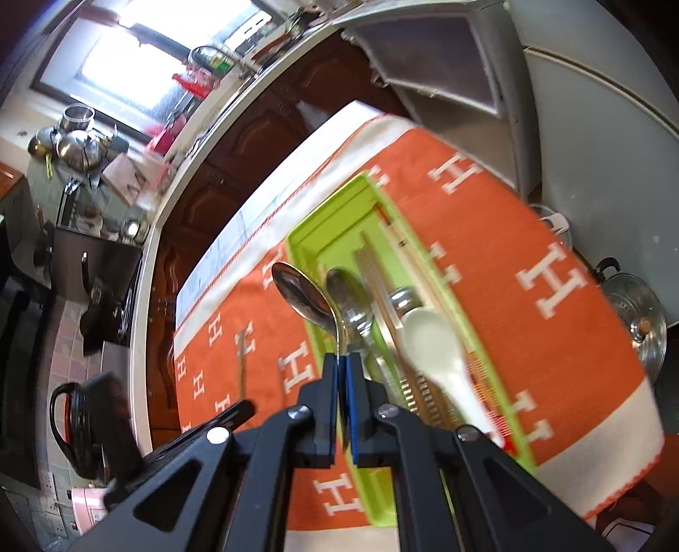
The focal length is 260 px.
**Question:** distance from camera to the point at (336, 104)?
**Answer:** 82.6 cm, roughly.

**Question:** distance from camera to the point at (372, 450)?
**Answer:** 6.7 cm, roughly.

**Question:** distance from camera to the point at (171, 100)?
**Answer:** 93.3 cm, roughly.

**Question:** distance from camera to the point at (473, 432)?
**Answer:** 6.4 cm, roughly.

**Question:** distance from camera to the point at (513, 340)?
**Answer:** 16.2 cm, roughly.

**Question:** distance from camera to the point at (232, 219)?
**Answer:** 53.6 cm, roughly.

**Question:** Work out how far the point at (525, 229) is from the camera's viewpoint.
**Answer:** 17.6 cm or so.

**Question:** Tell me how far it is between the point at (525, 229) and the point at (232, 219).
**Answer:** Just about 55.2 cm.

